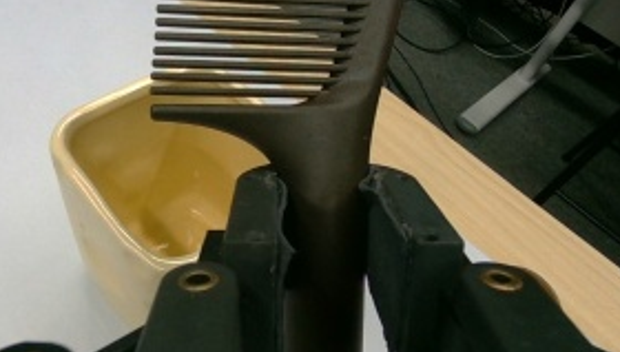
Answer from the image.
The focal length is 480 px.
<question>Point to a dark brown comb. Answer in JSON.</question>
<answer>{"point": [317, 45]}</answer>
<question>How much distance lies between the spot at column 596, row 160 and the spot at column 107, row 222, point to point, in millimetres? Answer in JSON.</question>
<answer>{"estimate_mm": 1555}</answer>
<question>Is a cream square cup in the frame? Answer in JSON.</question>
<answer>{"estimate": true}</answer>
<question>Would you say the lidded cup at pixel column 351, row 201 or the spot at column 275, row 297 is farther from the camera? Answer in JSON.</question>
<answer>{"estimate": null}</answer>
<question>I'm wondering how far the spot at column 501, row 284 is from the spot at column 195, row 324. Give it in millimetres. Answer in JSON.</question>
<answer>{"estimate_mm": 43}</answer>
